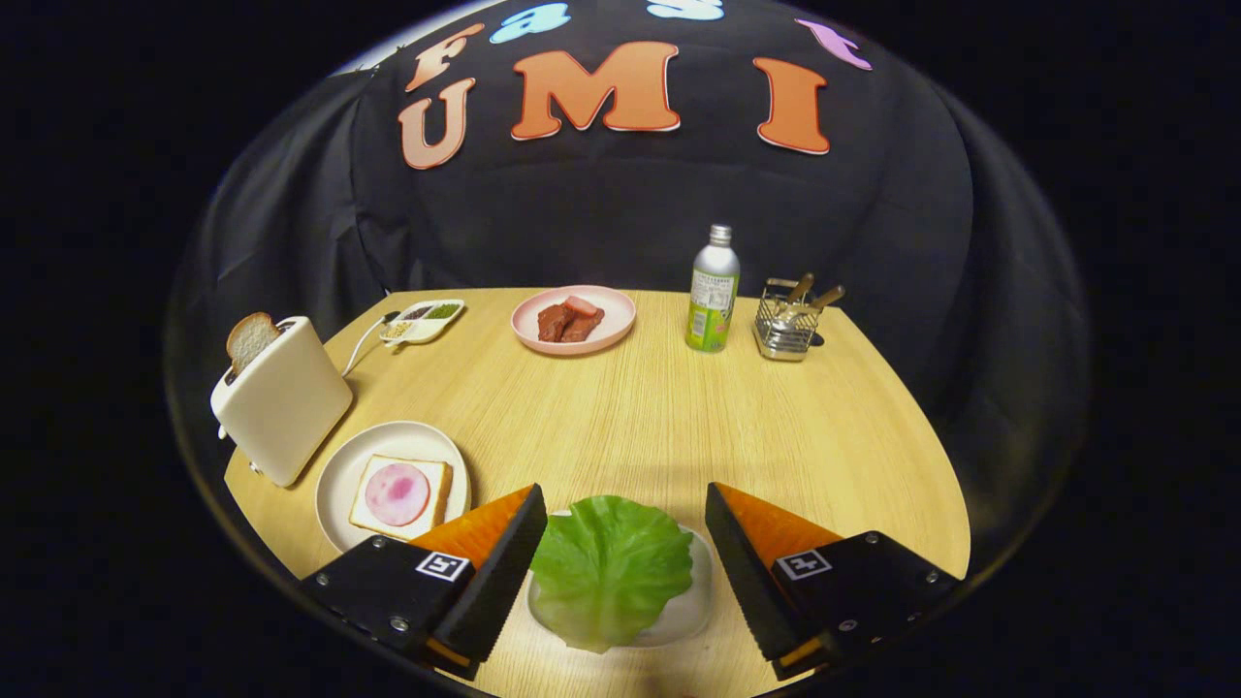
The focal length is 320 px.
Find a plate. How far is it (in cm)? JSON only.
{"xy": [618, 306], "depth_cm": 52.6}
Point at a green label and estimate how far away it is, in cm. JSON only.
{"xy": [713, 292], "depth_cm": 36.8}
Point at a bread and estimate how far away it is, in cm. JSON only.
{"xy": [437, 471], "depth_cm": 23.3}
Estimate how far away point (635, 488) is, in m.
0.266
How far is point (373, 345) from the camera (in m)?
0.472
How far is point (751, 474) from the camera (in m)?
0.267
